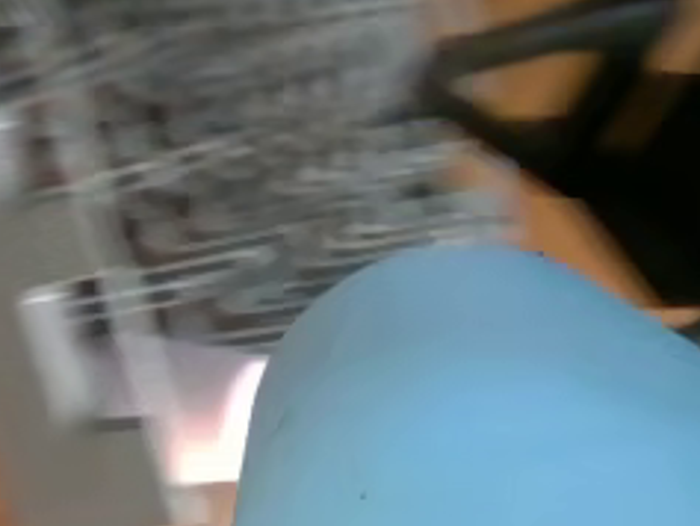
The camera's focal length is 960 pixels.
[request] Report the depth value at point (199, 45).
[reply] 0.589 metres
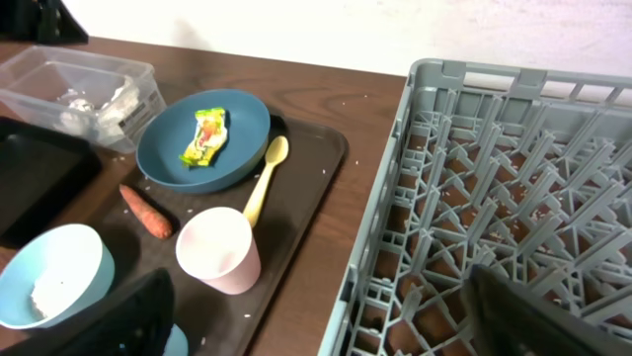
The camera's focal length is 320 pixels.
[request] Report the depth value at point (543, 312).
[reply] 0.068 metres
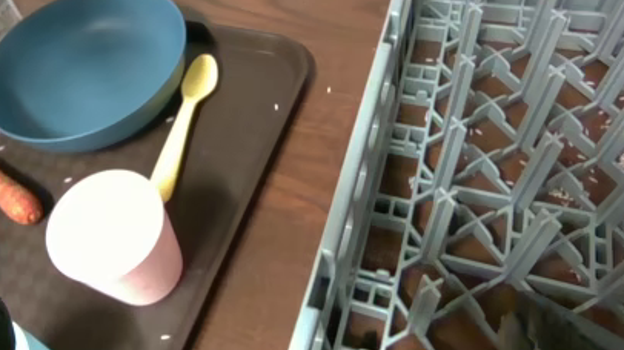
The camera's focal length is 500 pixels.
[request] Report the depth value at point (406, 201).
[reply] 0.372 metres
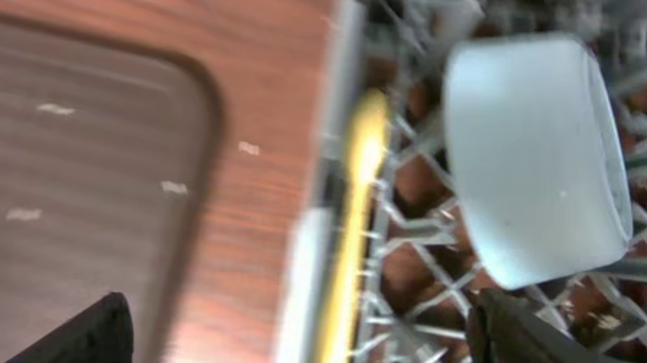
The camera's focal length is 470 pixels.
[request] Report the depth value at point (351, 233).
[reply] 0.267 metres
